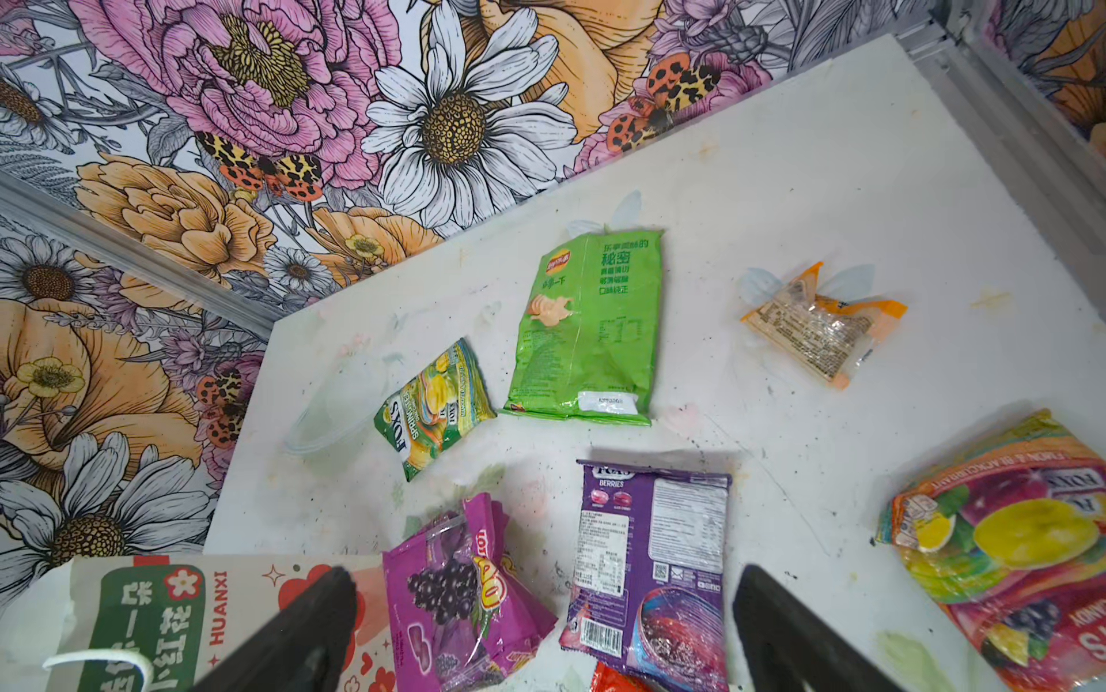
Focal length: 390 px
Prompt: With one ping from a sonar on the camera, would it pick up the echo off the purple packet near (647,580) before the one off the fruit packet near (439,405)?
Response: Yes.

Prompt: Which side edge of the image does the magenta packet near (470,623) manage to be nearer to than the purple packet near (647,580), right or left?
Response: Left.

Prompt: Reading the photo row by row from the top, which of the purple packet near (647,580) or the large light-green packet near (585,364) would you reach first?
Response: The large light-green packet.

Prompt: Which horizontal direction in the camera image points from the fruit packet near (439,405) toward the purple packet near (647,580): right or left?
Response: Right.

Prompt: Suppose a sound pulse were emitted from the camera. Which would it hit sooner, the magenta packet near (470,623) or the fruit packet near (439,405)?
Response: The magenta packet.

